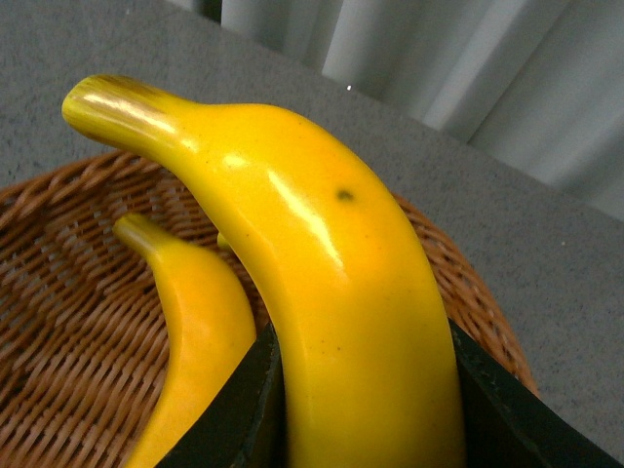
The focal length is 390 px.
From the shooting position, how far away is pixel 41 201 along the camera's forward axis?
163 mm

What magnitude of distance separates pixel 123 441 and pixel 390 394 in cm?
15.1

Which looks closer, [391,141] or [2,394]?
[2,394]

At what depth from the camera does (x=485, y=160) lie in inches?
15.09

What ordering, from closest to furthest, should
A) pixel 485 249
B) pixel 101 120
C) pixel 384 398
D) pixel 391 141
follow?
pixel 384 398 < pixel 101 120 < pixel 485 249 < pixel 391 141

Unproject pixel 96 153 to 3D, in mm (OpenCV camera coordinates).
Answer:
(-148, -58, 263)

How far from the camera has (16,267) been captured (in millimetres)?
165

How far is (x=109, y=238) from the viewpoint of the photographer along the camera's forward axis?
19.6 cm

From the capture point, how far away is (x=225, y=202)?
8.4cm

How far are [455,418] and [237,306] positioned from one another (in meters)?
0.10

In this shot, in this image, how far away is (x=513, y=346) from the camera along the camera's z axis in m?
0.17

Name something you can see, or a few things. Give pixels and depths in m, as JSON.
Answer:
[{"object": "yellow banana", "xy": [321, 283], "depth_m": 0.073}]

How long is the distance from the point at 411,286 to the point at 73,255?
6.77 inches

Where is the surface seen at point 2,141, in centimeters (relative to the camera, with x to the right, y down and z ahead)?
(-20.1, -6.3, 24.9)

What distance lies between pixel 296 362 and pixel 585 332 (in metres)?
0.30

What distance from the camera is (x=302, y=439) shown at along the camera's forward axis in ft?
0.24

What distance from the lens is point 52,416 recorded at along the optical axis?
16.7cm

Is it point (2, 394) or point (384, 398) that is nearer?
point (384, 398)
